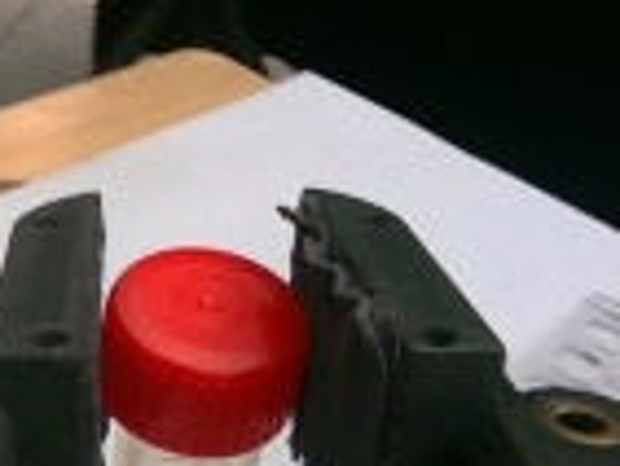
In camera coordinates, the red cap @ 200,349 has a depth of 8.5 cm.
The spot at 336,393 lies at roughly 8.6 cm from the camera.
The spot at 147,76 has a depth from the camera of 66.0 cm.
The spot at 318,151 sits 58.4 cm from the camera.
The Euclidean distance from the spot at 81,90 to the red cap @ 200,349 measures 56.9 cm.
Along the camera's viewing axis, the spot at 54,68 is 186.0 cm out.
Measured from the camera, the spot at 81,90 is 62.5 cm away.
